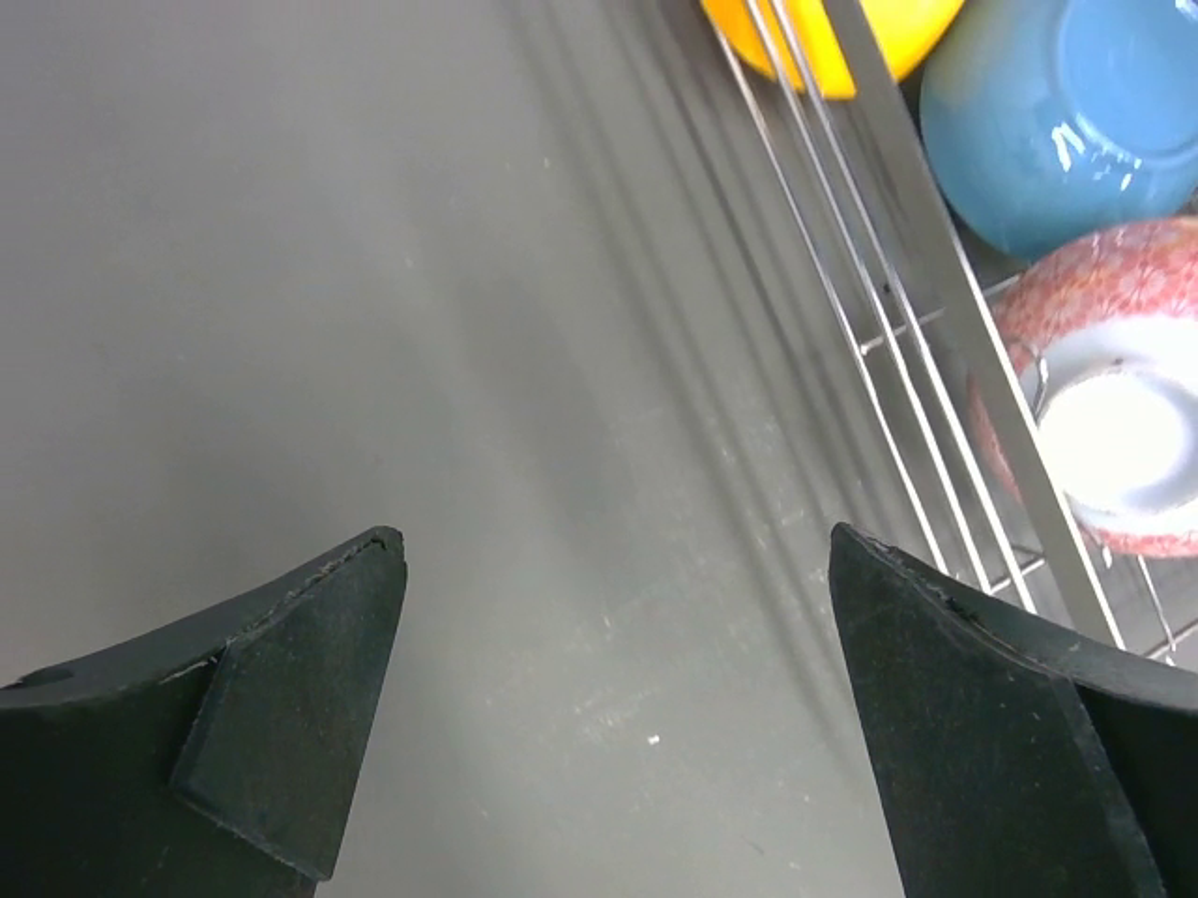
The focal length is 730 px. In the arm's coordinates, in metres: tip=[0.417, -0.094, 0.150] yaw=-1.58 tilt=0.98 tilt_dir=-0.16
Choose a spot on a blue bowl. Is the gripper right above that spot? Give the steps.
Blue bowl: at (1058, 103)
Going straight down, the gripper lands at: (547, 532)
Offset right in the picture ~ 0.166 m
Offset up in the picture ~ 0.144 m
Picture right, in the arm's axes = (cos(yaw), sin(yaw)) = (cos(-1.58), sin(-1.58)) = (-0.009, -1.000)
Picture up, in the arm's axes = (-sin(yaw), cos(yaw)) = (1.000, -0.009)
Move = offset right * picture right + offset up * picture up = 0.166 * (-0.009, -1.000) + 0.144 * (1.000, -0.009) = (0.143, -0.167) m
Goal = tip + move = (0.417, -0.094) + (0.143, -0.167) = (0.560, -0.261) m
Distance to move = sqrt(0.143**2 + (-0.167)**2) = 0.220 m
Lined up (within 0.02 m)? 0.220 >= 0.02, so no
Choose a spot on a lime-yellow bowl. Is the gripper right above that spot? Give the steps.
Lime-yellow bowl: at (908, 27)
Going straight down, the gripper lands at: (547, 532)
Offset right in the picture ~ 0.116 m
Offset up in the picture ~ 0.172 m
Picture right, in the arm's axes = (cos(yaw), sin(yaw)) = (cos(-1.58), sin(-1.58)) = (-0.009, -1.000)
Picture up, in the arm's axes = (-sin(yaw), cos(yaw)) = (1.000, -0.009)
Move = offset right * picture right + offset up * picture up = 0.116 * (-0.009, -1.000) + 0.172 * (1.000, -0.009) = (0.171, -0.118) m
Goal = tip + move = (0.417, -0.094) + (0.171, -0.118) = (0.588, -0.212) m
Distance to move = sqrt(0.171**2 + (-0.118)**2) = 0.208 m
Lined up (within 0.02 m)? 0.208 >= 0.02, so no
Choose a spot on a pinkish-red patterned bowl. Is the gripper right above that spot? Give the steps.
Pinkish-red patterned bowl: at (1105, 309)
Going straight down, the gripper lands at: (547, 532)
Offset right in the picture ~ 0.157 m
Offset up in the picture ~ 0.066 m
Picture right, in the arm's axes = (cos(yaw), sin(yaw)) = (cos(-1.58), sin(-1.58)) = (-0.009, -1.000)
Picture up, in the arm's axes = (-sin(yaw), cos(yaw)) = (1.000, -0.009)
Move = offset right * picture right + offset up * picture up = 0.157 * (-0.009, -1.000) + 0.066 * (1.000, -0.009) = (0.065, -0.158) m
Goal = tip + move = (0.417, -0.094) + (0.065, -0.158) = (0.482, -0.252) m
Distance to move = sqrt(0.065**2 + (-0.158)**2) = 0.171 m
Lined up (within 0.02 m)? 0.171 >= 0.02, so no
